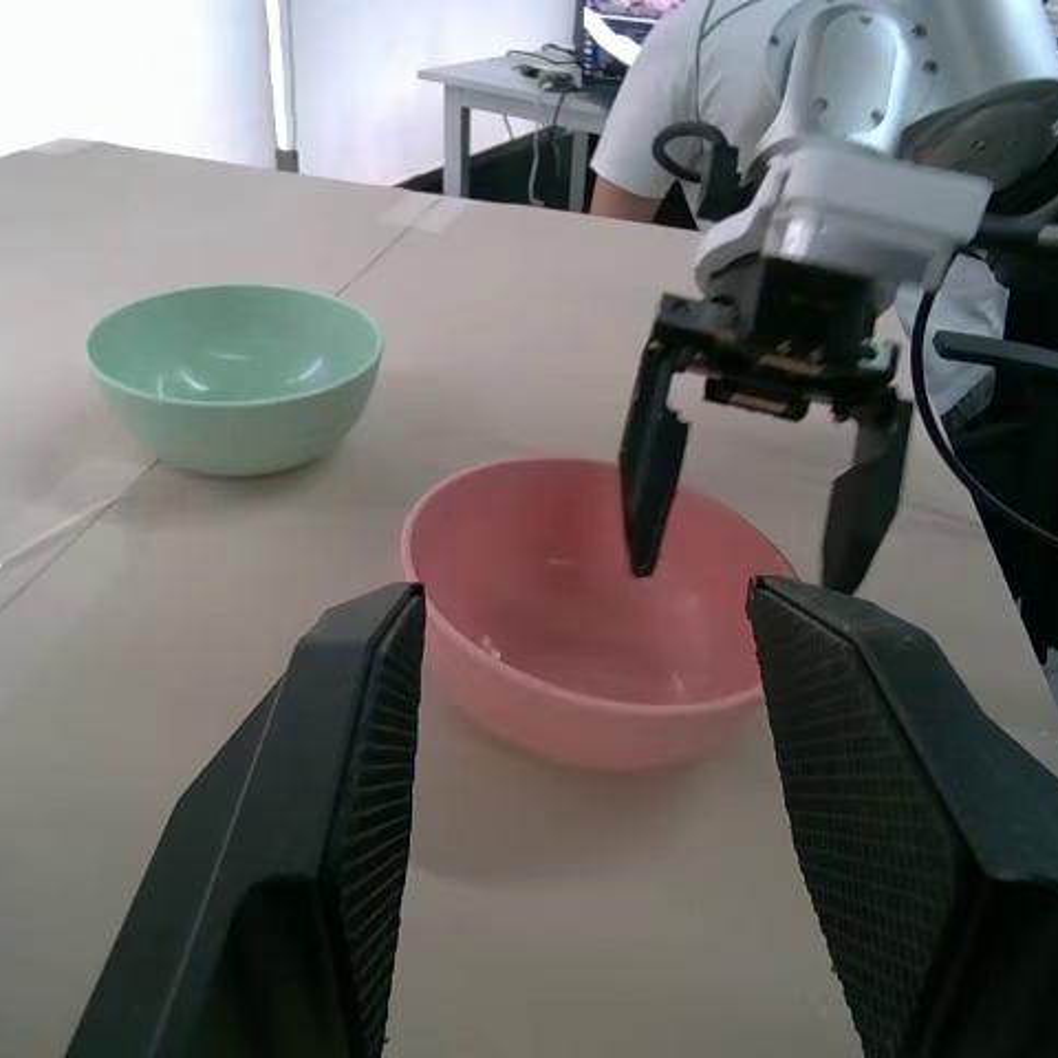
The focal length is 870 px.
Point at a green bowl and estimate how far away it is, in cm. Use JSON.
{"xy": [236, 380], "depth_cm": 47.0}
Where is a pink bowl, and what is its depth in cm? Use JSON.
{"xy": [594, 666], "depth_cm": 31.6}
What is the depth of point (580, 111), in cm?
118.0
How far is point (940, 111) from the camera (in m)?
0.273
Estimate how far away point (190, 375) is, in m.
0.461
